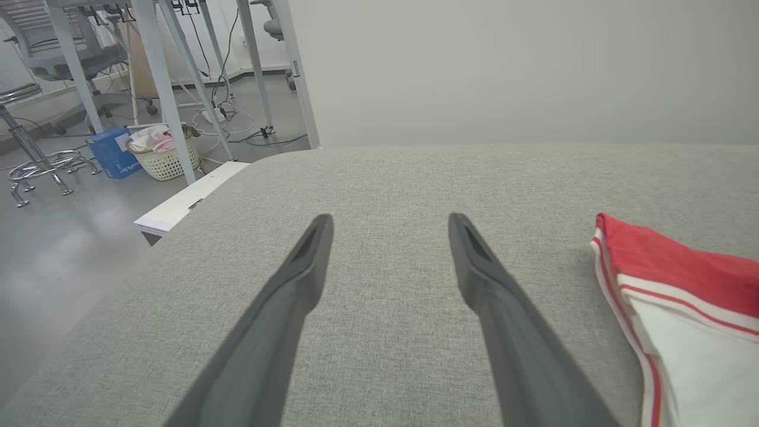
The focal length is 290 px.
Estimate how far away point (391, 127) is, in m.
0.71
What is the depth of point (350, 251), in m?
0.27
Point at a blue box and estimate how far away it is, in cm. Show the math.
Location: (117, 161)
Edges: (105, 131), (123, 177)
Apparent size = √((123 - 105)² + (177 - 131)²) = 49 px
True size ≈ 23.0 cm
Depth = focal length · true size / apparent size = 290 · 23.0 / 49 = 136.1 cm
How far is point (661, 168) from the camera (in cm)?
33.0
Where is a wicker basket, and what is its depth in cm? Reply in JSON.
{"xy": [159, 162], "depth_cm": 123.7}
